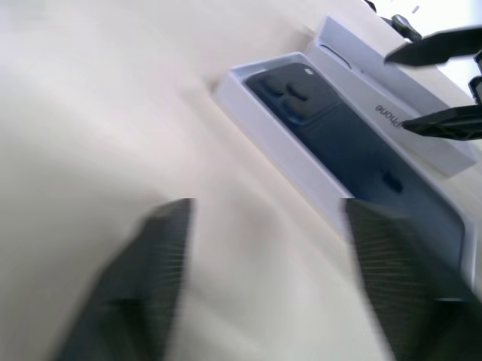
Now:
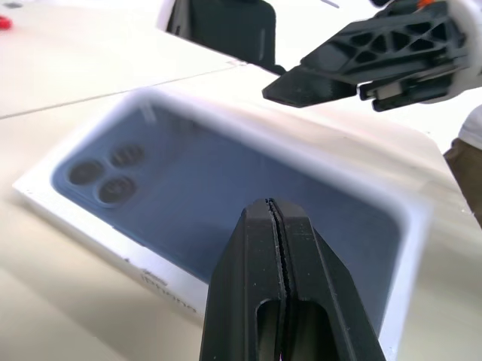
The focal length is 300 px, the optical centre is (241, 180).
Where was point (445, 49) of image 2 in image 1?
out of view
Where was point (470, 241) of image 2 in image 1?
out of view
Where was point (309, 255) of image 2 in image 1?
on the gripper
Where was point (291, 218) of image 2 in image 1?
on the gripper
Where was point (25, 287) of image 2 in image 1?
[165, 170]
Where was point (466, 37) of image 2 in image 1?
out of view
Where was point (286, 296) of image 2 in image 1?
on the gripper
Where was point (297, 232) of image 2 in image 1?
on the gripper
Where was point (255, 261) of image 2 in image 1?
on the gripper
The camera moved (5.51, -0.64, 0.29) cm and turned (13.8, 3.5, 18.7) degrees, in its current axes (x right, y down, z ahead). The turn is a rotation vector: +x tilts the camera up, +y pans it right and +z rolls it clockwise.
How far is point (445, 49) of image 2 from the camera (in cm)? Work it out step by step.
In image 1: out of view, so can't triangulate
Depth: about 14.2 cm
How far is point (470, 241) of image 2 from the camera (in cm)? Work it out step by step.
In image 1: out of view, so can't triangulate
Depth: about 26.2 cm
